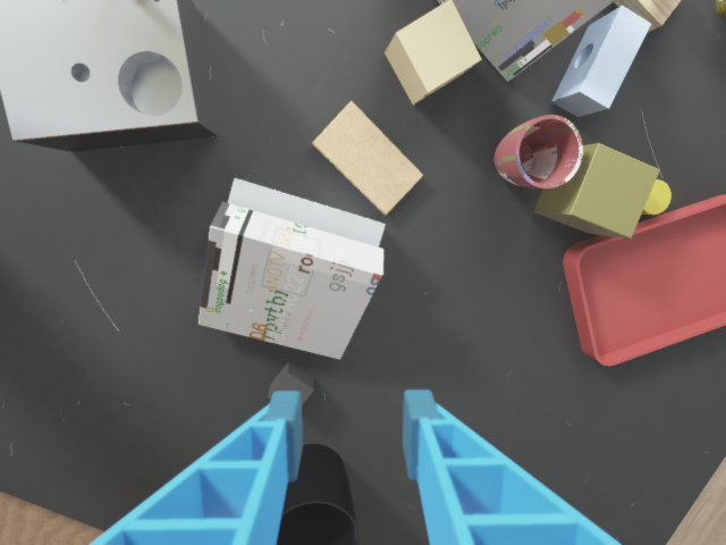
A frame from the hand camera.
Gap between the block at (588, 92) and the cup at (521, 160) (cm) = 3.4
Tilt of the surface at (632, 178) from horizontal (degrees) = 0
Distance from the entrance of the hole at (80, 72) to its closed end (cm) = 1.1
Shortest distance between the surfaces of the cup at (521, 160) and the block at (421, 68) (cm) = 5.9
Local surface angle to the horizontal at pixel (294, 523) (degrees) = 88
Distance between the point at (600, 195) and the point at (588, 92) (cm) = 8.4
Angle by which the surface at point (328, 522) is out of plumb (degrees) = 2
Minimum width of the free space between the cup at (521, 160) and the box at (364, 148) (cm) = 6.3
